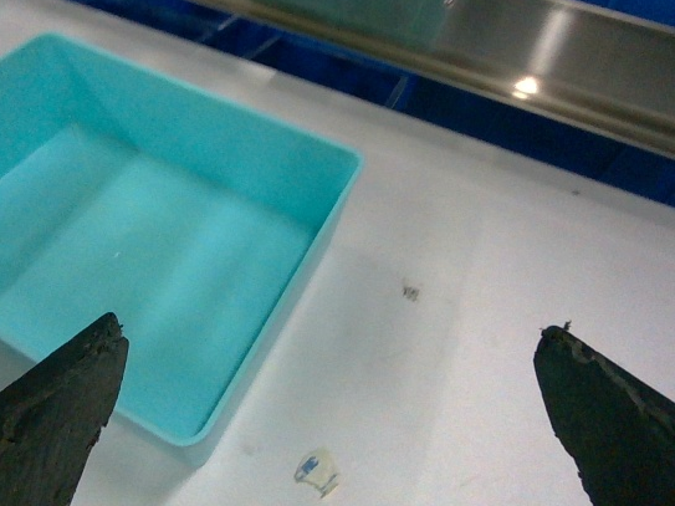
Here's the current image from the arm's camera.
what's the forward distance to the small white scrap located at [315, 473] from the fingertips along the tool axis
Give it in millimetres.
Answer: About 119 millimetres.
